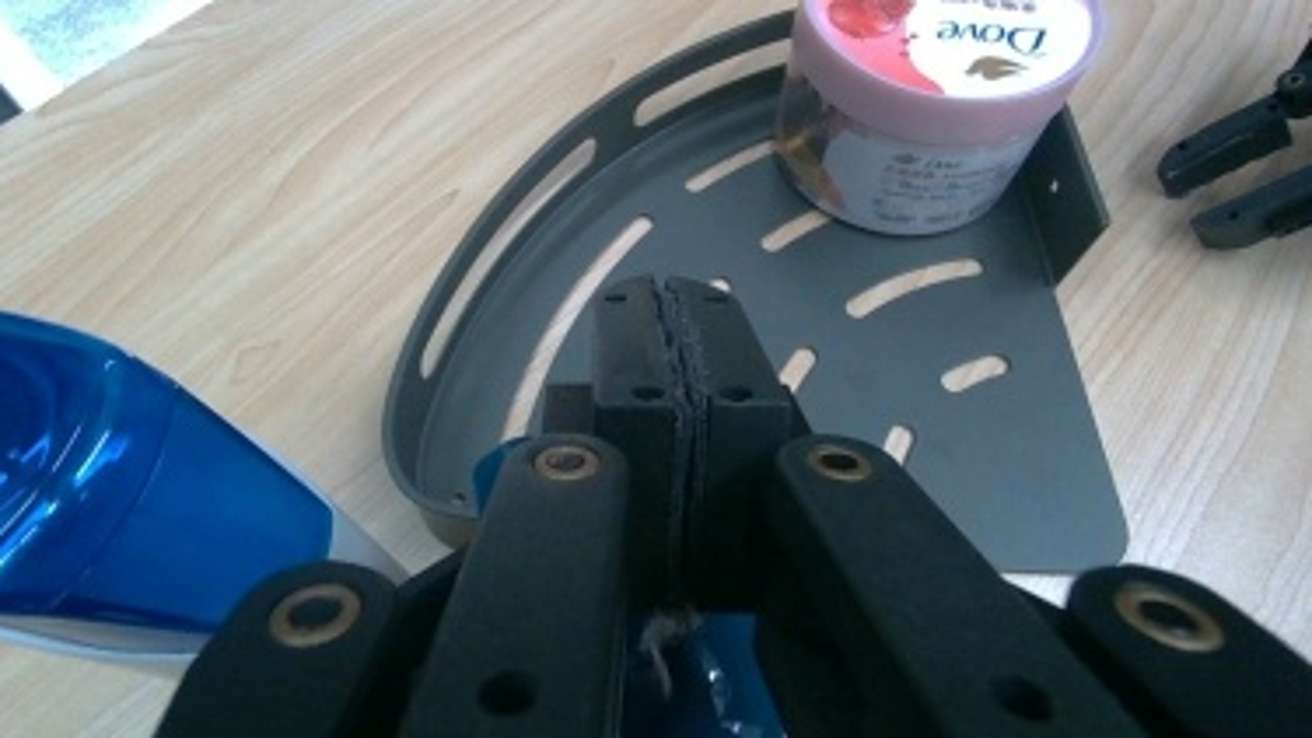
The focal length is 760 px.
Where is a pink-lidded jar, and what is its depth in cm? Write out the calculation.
Pixel: (928, 71)
Endpoints: (792, 46), (1058, 107)
Apparent size = √((1058 − 792)² + (107 − 46)²) = 273 px
True size ≈ 8.6 cm
Depth = focal length × true size ÷ apparent size = 760 × 8.6 ÷ 273 = 23.9 cm
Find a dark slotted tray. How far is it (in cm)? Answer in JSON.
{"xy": [928, 424], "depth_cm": 25.0}
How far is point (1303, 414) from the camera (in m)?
0.247
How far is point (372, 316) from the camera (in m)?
0.282
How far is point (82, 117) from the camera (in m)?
0.344
